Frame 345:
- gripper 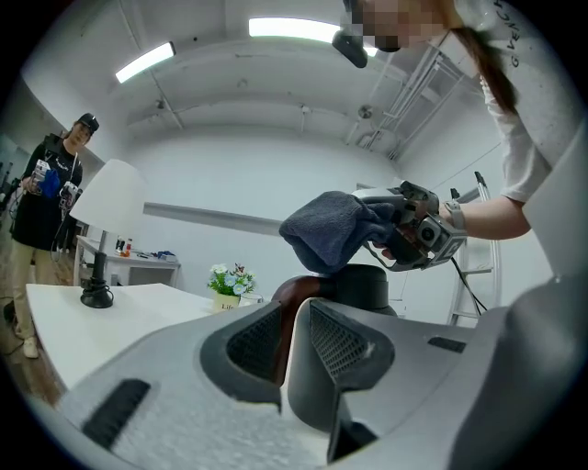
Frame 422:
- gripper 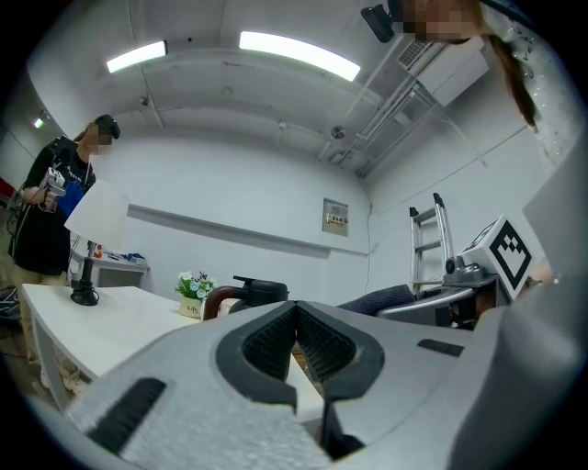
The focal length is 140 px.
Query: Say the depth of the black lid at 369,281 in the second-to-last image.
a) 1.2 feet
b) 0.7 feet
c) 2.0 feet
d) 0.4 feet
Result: d) 0.4 feet
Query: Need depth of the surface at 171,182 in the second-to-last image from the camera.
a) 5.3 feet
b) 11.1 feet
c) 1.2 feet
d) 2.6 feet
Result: a) 5.3 feet
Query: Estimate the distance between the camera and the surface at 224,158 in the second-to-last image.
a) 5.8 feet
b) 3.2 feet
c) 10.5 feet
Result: a) 5.8 feet
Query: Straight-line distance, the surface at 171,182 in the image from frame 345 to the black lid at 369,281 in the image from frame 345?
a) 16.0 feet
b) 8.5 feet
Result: b) 8.5 feet
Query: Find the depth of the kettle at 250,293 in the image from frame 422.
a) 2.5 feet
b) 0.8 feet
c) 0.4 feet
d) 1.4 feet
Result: b) 0.8 feet
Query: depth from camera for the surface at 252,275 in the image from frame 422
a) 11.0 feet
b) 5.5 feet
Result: b) 5.5 feet
